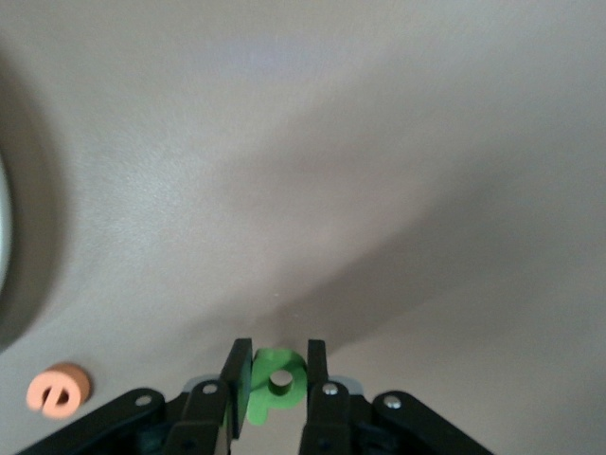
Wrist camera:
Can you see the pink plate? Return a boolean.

false

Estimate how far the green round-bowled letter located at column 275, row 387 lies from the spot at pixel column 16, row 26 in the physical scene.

0.191 meters

